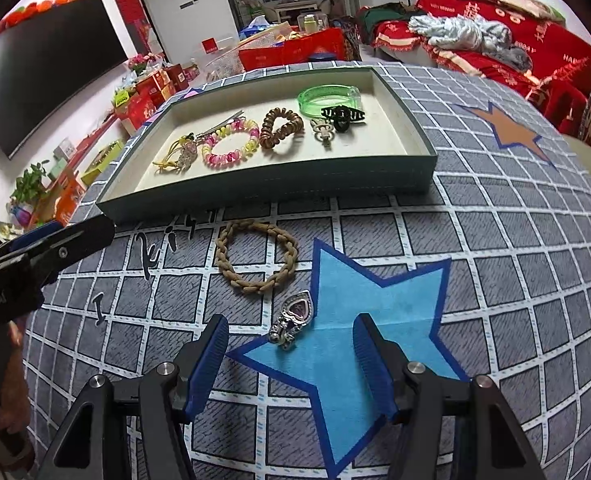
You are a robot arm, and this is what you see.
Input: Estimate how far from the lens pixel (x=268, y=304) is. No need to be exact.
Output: 0.14 meters.
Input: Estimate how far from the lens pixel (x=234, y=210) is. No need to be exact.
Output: 0.19 meters.
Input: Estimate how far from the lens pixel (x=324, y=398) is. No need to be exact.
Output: 0.10 meters.
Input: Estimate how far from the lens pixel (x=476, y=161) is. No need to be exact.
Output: 0.18 meters.
